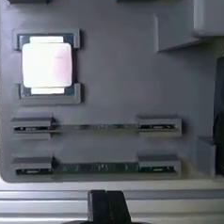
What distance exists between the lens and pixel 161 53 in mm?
332

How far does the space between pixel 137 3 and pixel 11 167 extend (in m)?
0.18

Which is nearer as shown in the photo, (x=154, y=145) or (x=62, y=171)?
(x=62, y=171)

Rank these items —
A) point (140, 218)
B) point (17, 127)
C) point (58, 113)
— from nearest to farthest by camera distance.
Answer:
1. point (17, 127)
2. point (58, 113)
3. point (140, 218)

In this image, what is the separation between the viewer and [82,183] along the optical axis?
0.35m

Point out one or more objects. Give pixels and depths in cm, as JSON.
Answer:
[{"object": "ram", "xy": [98, 167], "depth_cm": 33.3}, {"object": "grey holder", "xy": [125, 87], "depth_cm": 33.2}, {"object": "processor", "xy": [50, 66], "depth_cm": 31.1}]

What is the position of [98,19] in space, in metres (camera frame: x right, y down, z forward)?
(-0.012, -0.082, 0.324)

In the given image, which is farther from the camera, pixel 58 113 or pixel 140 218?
pixel 140 218

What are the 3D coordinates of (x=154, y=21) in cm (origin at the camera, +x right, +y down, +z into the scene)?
(3.7, -8.0, 32.8)

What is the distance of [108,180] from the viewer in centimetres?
34.5

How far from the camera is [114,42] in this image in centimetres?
32.8

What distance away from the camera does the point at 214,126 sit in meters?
0.32

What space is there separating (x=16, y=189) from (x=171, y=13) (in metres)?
0.21

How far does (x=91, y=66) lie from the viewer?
32.8 centimetres

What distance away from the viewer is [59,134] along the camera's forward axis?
1.091ft

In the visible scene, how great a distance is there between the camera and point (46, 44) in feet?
1.01

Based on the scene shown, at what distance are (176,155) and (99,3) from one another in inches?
5.99

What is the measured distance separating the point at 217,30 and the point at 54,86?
0.523 ft
